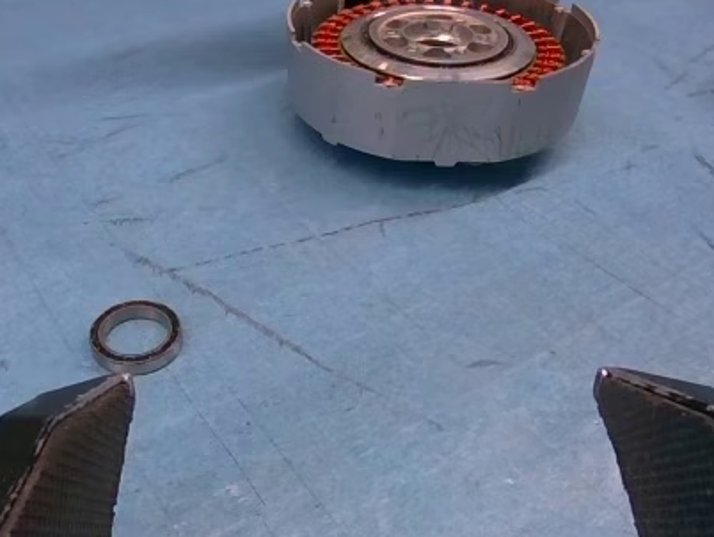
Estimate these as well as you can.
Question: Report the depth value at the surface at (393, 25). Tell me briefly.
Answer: The range from the camera to the surface at (393, 25) is 9.1 inches.

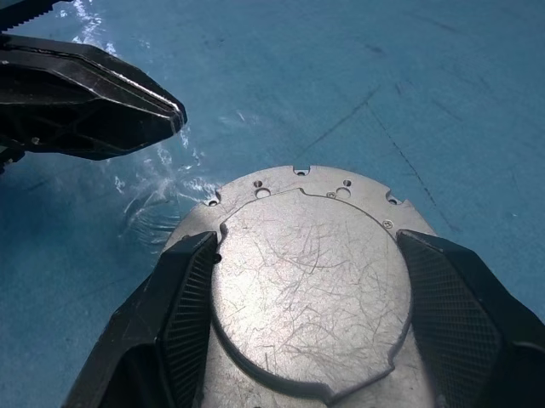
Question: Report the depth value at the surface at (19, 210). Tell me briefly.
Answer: The range from the camera to the surface at (19, 210) is 6.2 inches.

